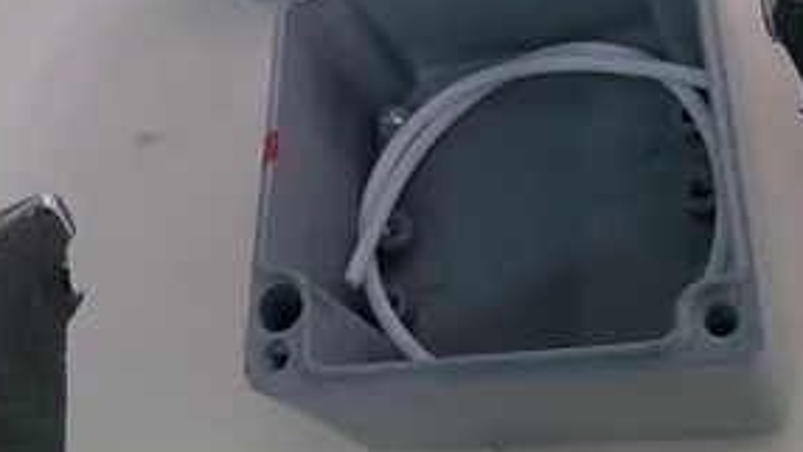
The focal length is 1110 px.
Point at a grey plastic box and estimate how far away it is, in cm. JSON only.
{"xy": [562, 214], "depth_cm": 18.6}
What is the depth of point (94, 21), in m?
0.256
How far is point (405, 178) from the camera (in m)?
0.189
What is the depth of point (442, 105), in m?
0.193
